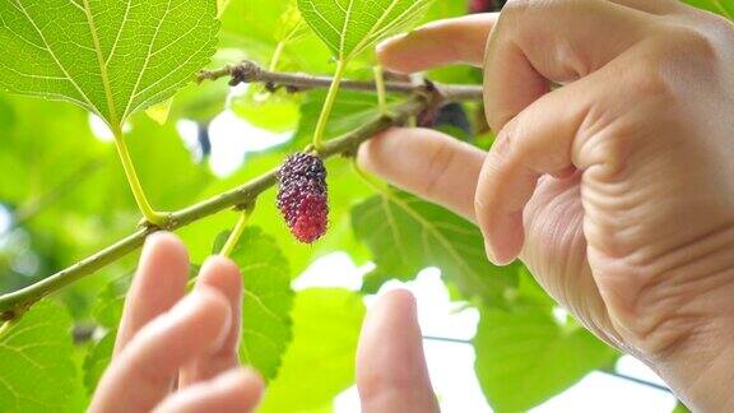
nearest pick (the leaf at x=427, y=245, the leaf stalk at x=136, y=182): the leaf stalk
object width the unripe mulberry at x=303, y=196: 0.013 m
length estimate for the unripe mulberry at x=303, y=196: 0.023 m
